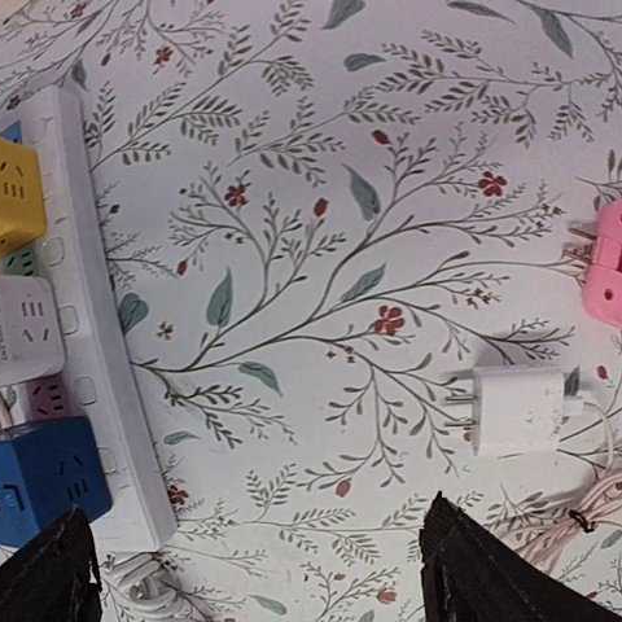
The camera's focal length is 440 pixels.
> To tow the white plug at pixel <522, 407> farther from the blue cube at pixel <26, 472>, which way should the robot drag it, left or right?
right
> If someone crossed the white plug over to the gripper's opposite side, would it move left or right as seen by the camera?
left
